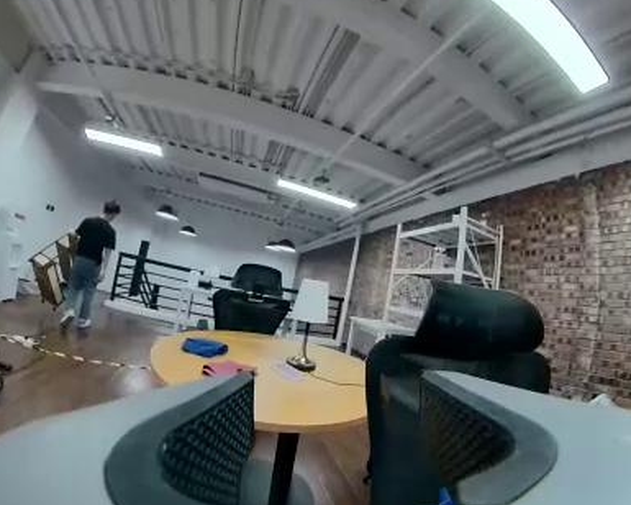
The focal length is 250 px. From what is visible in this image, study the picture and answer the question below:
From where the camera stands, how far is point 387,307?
260.6 cm

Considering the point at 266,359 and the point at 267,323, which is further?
the point at 267,323

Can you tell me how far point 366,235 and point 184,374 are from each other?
14.749 ft

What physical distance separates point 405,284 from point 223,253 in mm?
3735

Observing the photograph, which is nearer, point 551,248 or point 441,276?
point 551,248

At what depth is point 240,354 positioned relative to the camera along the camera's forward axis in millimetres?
983

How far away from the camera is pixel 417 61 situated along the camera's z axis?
1.31m

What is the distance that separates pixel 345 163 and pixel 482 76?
1727 mm

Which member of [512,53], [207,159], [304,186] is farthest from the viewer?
[207,159]

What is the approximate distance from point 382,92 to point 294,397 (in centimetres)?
246.1

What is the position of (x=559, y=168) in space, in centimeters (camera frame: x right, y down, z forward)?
(210.7, -75.8, 151.0)

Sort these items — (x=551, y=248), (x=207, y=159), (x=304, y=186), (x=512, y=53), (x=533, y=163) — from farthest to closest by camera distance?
1. (x=207, y=159)
2. (x=304, y=186)
3. (x=533, y=163)
4. (x=551, y=248)
5. (x=512, y=53)

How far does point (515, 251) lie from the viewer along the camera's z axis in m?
1.86

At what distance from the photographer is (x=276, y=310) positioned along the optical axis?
1.60 metres

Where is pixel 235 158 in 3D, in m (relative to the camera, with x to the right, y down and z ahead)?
(-1.382, -1.606, 4.015)

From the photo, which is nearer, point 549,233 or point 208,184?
point 549,233

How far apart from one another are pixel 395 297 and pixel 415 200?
1.50 m

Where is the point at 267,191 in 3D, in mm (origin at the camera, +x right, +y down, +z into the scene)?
(-922, -1185, 4677)

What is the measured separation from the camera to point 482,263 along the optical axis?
218.8 centimetres

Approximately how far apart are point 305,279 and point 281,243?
4168 millimetres

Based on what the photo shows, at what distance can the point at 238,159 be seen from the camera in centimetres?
406.2

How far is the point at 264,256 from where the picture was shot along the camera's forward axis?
17.604 feet

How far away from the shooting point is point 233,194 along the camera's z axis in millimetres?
4689
